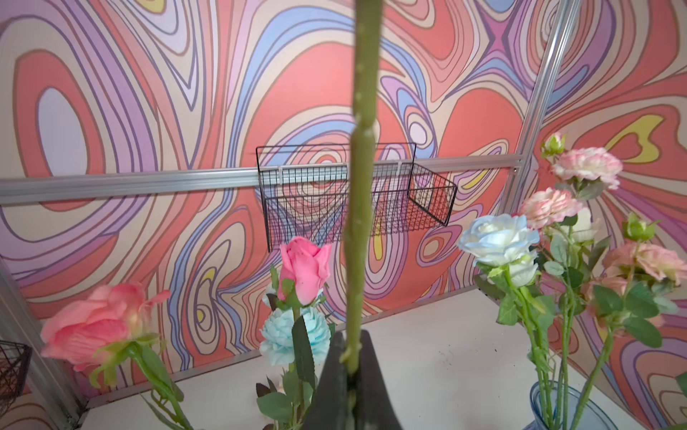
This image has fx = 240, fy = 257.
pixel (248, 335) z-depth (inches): 25
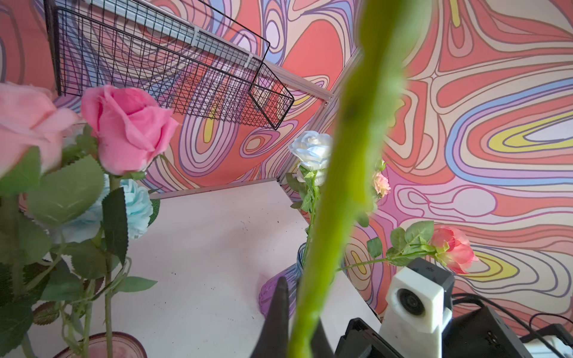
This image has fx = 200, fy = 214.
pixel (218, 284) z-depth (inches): 21
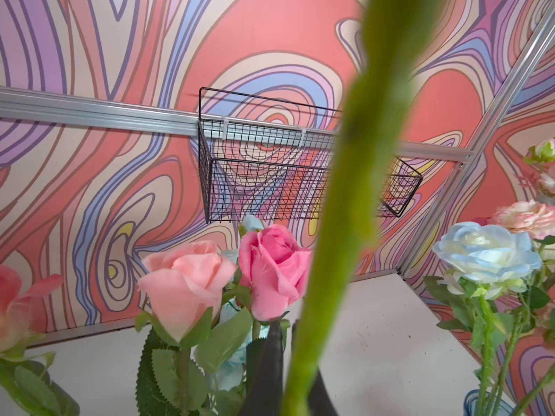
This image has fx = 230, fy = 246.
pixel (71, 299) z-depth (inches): 20
